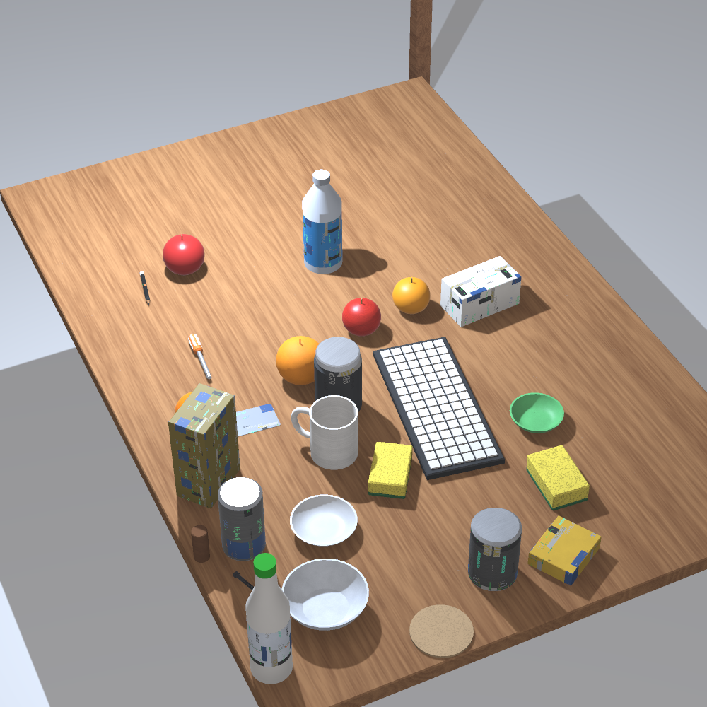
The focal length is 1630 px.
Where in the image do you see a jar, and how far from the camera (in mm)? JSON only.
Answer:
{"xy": [339, 370], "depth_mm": 2587}

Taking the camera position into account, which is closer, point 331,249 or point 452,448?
point 452,448

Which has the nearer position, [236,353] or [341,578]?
[341,578]

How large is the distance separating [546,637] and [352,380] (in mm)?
901

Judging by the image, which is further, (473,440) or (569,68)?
(569,68)

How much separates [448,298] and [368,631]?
70.7 cm

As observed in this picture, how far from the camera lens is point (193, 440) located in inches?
95.90

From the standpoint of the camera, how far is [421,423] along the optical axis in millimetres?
2639

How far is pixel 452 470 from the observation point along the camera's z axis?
256.9 cm

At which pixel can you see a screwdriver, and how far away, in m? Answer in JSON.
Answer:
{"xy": [199, 351], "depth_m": 2.772}

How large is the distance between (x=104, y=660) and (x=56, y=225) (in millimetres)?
859

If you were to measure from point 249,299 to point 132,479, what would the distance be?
81.4cm

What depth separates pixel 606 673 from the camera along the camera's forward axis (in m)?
3.170

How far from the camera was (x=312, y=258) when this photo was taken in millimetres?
2922

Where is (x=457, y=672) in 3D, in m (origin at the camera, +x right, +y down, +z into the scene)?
(0.203, 0.622, 3.173)

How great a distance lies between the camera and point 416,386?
270.1 cm

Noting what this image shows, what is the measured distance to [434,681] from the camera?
3158mm

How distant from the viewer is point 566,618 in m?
2.385

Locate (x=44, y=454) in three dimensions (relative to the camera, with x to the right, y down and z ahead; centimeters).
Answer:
(-68.4, 22.3, 360.6)
